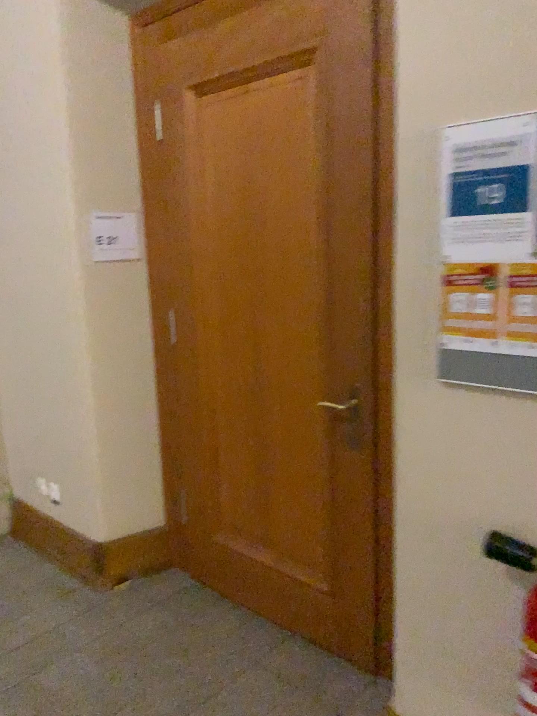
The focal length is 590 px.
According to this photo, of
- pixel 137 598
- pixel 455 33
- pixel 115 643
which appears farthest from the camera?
pixel 137 598

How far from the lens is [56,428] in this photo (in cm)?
306

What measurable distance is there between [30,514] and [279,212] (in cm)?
230

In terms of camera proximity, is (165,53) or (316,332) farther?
(165,53)

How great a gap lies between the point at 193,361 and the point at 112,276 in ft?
1.71

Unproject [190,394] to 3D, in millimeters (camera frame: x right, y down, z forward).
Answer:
(-349, 200, 2686)

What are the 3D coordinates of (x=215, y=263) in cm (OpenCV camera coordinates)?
(-21, -36, 244)

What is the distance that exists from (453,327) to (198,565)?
1.95 meters

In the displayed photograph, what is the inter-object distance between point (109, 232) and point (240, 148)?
732 mm

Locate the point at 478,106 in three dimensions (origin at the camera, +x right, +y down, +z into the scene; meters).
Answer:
(0.47, -0.54, 1.31)

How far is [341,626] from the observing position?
2268 millimetres

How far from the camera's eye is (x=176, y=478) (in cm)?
286

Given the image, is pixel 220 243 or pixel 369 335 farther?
pixel 220 243

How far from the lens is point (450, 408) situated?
1.48 m

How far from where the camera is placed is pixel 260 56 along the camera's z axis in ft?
6.97

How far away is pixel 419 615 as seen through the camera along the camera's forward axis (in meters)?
1.65

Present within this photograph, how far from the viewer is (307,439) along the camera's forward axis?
2254 millimetres

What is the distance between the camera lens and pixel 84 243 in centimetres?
257

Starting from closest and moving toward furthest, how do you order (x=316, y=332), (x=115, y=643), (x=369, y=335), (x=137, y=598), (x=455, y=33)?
(x=455, y=33), (x=369, y=335), (x=316, y=332), (x=115, y=643), (x=137, y=598)

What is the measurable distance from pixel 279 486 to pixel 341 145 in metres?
1.32

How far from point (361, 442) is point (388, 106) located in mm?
1098

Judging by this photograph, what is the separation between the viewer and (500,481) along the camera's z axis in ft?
4.65

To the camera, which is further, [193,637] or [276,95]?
[193,637]
